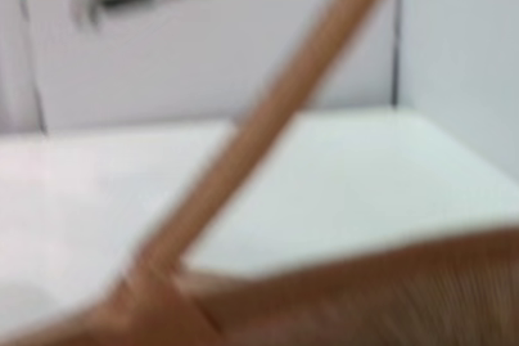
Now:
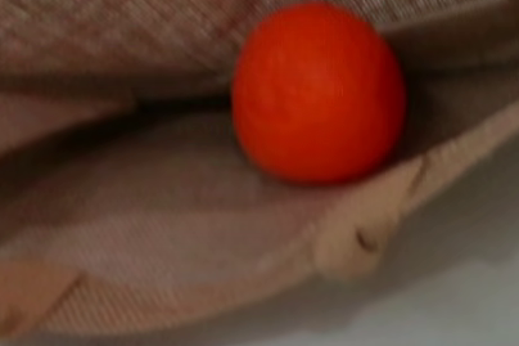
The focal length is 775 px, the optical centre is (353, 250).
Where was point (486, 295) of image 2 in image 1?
out of view
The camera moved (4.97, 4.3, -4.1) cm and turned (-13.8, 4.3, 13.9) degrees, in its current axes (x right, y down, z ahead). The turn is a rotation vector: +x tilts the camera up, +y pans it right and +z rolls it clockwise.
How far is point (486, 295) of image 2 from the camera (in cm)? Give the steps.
In image 1: out of view, so can't triangulate
Depth by eye ≈ 31.3 cm
